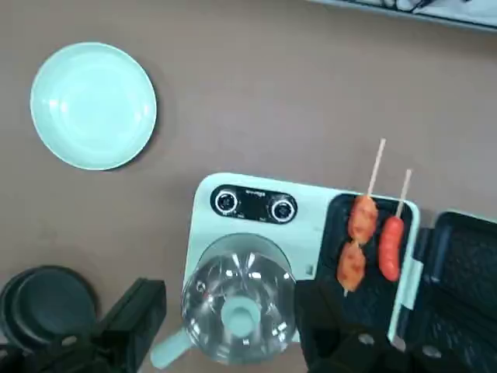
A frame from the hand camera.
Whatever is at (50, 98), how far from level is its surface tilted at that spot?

27 deg.

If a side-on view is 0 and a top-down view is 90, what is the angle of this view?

84 deg.

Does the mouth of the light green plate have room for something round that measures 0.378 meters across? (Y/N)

N.

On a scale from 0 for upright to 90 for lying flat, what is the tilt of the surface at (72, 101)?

88 deg.

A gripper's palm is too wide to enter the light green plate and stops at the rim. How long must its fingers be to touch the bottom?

0.018 meters.

